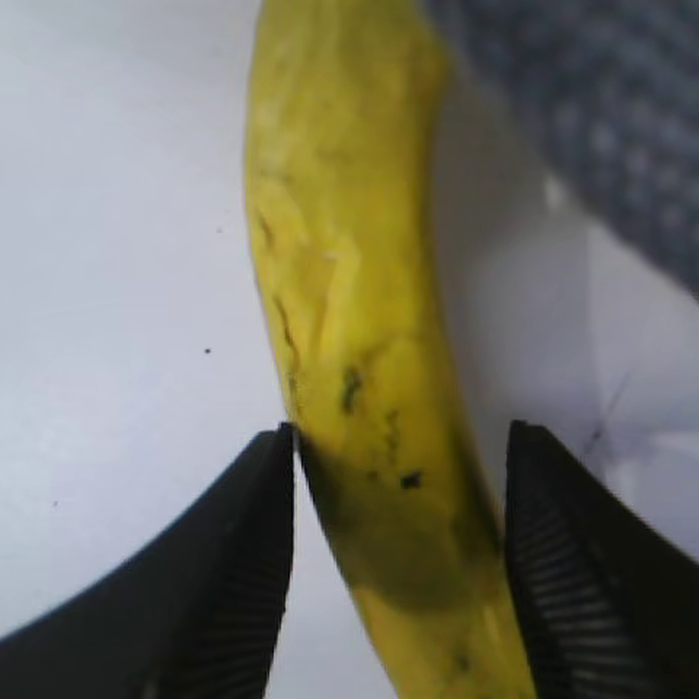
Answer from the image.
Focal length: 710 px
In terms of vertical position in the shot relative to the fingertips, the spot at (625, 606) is further down.
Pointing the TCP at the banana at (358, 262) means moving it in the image up.
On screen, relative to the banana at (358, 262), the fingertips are lower.
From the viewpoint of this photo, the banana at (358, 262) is 10cm away.
